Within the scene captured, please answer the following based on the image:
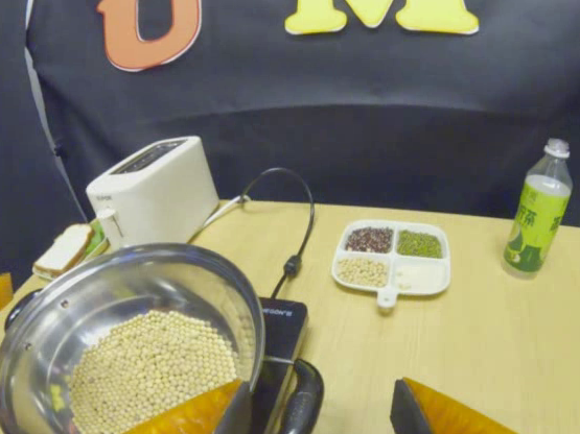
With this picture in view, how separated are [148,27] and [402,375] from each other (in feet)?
2.820

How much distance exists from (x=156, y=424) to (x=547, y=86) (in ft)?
2.415

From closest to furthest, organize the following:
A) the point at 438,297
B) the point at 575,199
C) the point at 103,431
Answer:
the point at 103,431
the point at 438,297
the point at 575,199

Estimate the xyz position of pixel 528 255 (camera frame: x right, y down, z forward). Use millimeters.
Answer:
(313, 47, 358)

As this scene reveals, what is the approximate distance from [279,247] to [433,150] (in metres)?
0.366

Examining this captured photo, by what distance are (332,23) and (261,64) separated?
0.165 meters

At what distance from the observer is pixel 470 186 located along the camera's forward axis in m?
0.610

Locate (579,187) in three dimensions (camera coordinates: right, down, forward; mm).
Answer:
(605, -100, 513)

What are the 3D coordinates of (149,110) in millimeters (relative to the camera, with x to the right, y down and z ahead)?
(-329, -291, 703)

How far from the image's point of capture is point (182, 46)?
60.8 centimetres

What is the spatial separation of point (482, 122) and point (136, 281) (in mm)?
631

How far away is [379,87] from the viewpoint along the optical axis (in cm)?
56.8

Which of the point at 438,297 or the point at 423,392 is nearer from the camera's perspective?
the point at 423,392

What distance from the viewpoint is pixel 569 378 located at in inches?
8.87

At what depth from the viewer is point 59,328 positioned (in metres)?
0.274

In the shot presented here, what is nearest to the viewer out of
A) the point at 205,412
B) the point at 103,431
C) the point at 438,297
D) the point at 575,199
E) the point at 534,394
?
the point at 205,412

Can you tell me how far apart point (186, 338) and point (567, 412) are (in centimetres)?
39.8

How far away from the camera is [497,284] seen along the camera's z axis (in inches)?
14.94

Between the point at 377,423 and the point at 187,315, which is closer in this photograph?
the point at 377,423

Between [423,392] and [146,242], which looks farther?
[146,242]

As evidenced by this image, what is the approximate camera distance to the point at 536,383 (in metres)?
0.237

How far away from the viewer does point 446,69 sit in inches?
20.13

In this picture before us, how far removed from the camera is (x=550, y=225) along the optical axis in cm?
32.4
